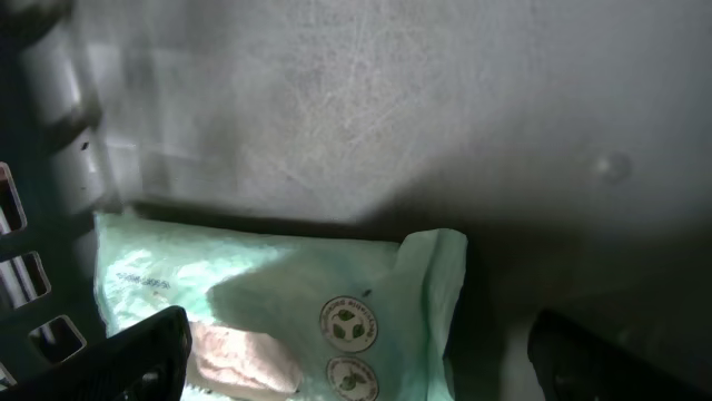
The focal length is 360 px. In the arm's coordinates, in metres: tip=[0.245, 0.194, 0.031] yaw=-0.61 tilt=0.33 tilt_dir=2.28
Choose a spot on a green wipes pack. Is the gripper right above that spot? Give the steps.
Green wipes pack: at (319, 313)
Spot straight below the gripper: (354, 328)
Offset right in the image ~ -0.007 m
Offset up in the image ~ 0.007 m
Image right, in the arm's axes = (cos(yaw), sin(yaw)) = (cos(-0.61), sin(-0.61)) = (0.820, -0.573)
Image up, in the arm's axes = (-sin(yaw), cos(yaw)) = (0.573, 0.820)
Move = offset right * image right + offset up * image up = -0.007 * (0.820, -0.573) + 0.007 * (0.573, 0.820) = (-0.002, 0.010) m
Target = tip + move = (0.245, 0.194) + (-0.002, 0.010) = (0.243, 0.204) m
Length of the move = sqrt((-0.002)**2 + 0.010**2) = 0.010 m
Lined up (within 0.02 m)? 0.010 < 0.02, so yes
